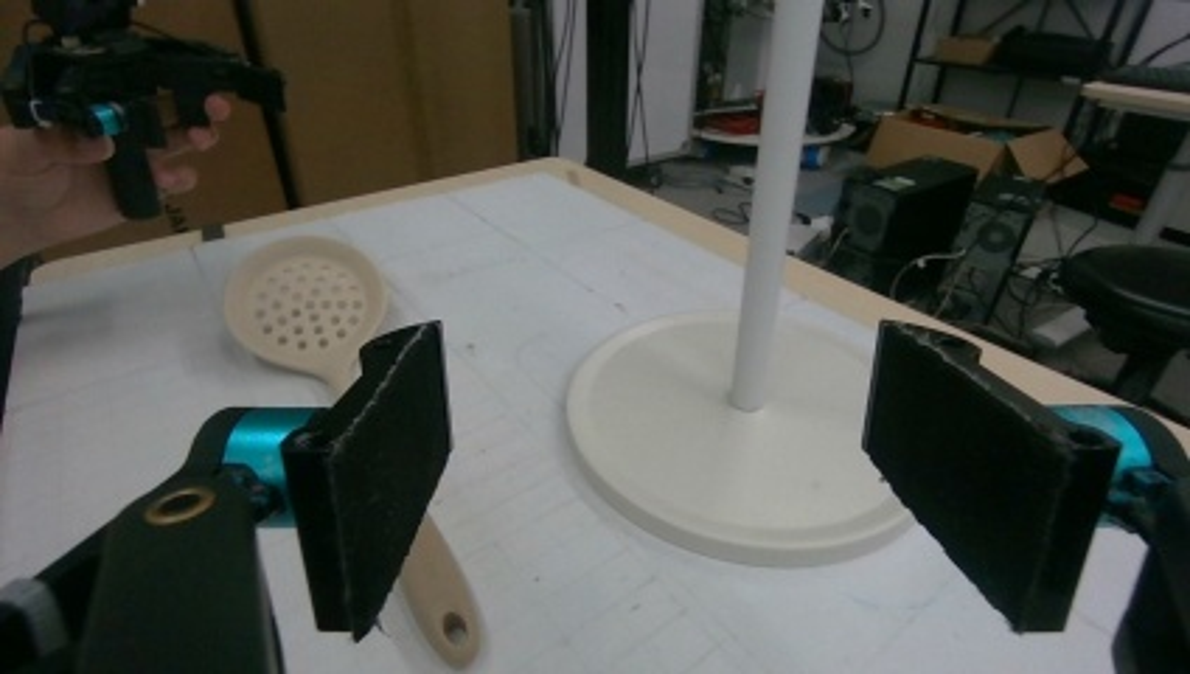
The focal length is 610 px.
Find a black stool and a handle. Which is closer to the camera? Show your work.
Black stool: at (1126, 282), depth ~ 94.8 cm
Handle: at (439, 599), depth ~ 24.2 cm
Compare the depths: 24.2 < 94.8
Closer: handle
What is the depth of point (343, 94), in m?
1.589
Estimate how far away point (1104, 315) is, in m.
0.946
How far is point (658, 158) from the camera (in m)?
2.993
